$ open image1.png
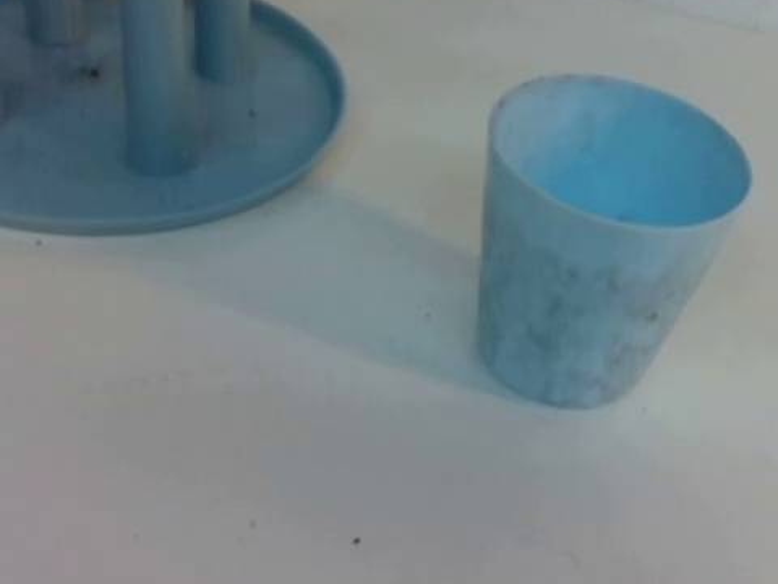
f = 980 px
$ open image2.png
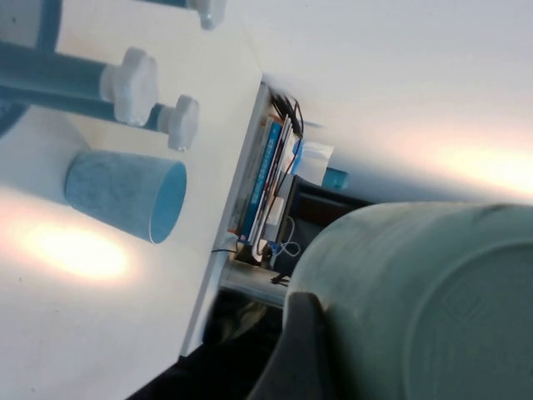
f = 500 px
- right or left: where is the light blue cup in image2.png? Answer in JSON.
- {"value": "left"}
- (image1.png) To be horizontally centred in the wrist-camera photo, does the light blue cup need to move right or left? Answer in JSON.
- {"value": "left"}
